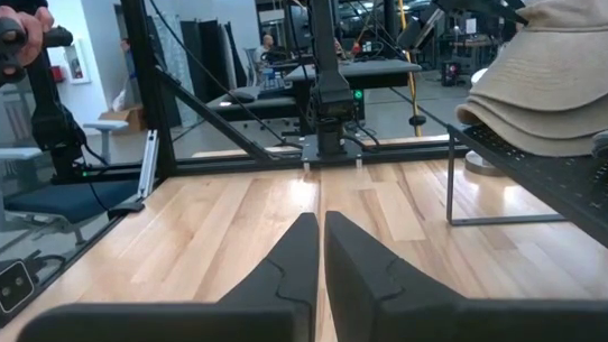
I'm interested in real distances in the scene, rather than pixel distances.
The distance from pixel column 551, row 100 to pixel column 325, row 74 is 17.6 inches.
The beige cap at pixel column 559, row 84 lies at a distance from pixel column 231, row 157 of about 24.7 inches.
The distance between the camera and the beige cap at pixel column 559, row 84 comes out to 13.1 inches.
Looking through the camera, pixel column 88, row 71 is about 161.4 inches away.
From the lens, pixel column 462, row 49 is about 157.9 inches away.
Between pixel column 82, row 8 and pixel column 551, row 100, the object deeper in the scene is pixel column 82, row 8.
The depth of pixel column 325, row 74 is 28.4 inches.
